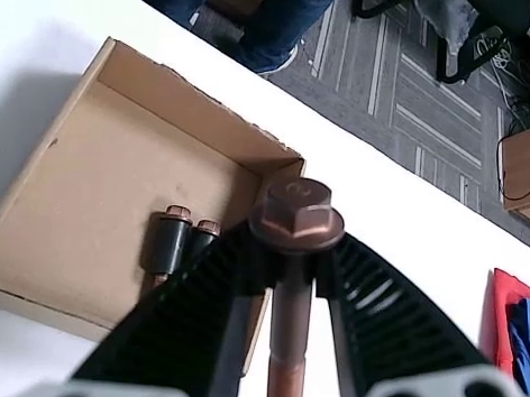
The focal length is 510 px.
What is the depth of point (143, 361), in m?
0.084
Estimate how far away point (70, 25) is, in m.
0.366
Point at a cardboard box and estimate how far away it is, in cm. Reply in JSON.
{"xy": [136, 144], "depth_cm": 36.0}
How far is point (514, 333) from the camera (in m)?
0.524
